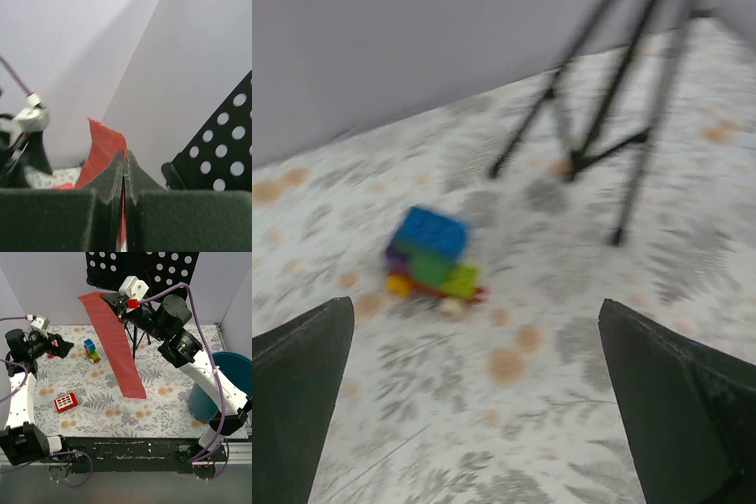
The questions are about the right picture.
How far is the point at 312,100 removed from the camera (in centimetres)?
49.7

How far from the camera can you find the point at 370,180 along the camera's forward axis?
0.525 metres

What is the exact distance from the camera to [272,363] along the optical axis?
0.292 feet

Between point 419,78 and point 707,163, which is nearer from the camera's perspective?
point 419,78

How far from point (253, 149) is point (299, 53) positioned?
135 mm

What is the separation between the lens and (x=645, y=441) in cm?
11.1

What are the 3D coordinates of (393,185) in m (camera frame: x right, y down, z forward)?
(-0.139, -0.083, 0.527)

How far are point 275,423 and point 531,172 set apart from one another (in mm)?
512

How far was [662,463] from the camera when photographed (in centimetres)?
10.1

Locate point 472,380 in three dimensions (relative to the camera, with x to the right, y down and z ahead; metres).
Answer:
(-0.032, 0.130, 0.425)

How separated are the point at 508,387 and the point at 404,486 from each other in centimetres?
13.2

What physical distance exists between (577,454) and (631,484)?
0.185 feet

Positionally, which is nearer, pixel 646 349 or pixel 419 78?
pixel 646 349

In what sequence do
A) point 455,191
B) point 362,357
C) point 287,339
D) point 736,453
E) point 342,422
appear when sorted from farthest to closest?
point 455,191 → point 362,357 → point 342,422 → point 287,339 → point 736,453

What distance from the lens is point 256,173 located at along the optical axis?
503 mm

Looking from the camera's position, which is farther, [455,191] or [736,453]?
[455,191]

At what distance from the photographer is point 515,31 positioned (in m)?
0.611

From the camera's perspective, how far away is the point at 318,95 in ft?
1.630

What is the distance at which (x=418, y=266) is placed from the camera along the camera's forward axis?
1.328 feet

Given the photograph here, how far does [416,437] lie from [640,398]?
0.330m

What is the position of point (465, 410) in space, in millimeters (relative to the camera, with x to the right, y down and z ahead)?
(-38, 155, 410)

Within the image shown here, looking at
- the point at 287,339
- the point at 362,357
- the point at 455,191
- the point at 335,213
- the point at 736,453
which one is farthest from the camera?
the point at 455,191

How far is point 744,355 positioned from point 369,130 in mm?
541
